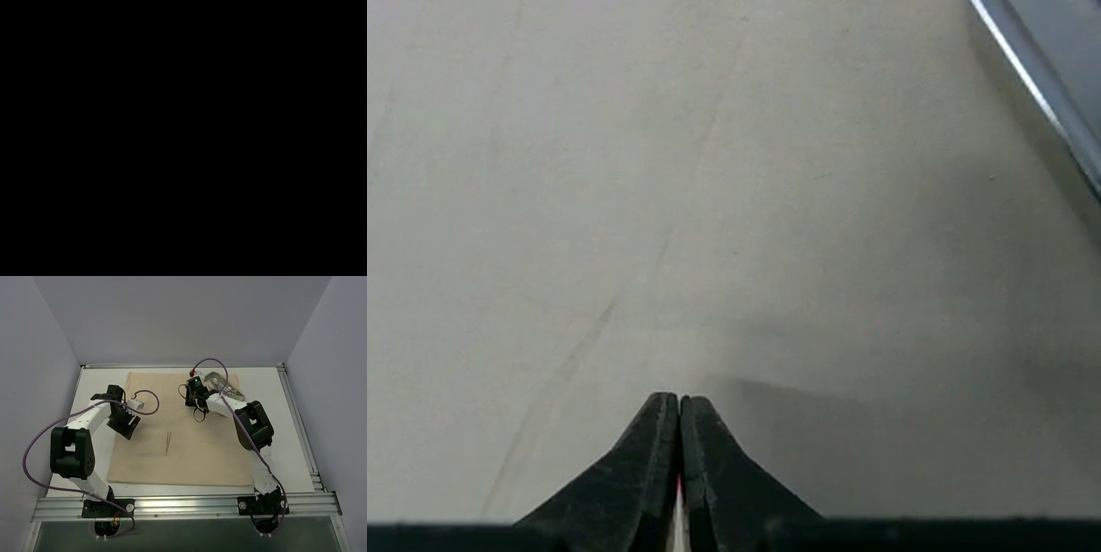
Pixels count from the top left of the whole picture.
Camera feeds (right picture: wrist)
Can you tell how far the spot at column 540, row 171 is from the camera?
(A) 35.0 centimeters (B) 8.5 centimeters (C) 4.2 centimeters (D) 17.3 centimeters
D
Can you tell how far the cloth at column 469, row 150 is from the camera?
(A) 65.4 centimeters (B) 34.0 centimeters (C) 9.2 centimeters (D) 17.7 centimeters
D
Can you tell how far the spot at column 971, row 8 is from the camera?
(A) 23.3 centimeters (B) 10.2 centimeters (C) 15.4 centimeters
C
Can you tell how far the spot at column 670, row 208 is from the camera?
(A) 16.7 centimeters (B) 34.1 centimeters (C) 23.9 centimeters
A
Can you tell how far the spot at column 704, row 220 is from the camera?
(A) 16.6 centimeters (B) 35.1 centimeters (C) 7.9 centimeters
A
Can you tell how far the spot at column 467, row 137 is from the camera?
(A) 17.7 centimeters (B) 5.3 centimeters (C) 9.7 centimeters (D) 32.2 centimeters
A
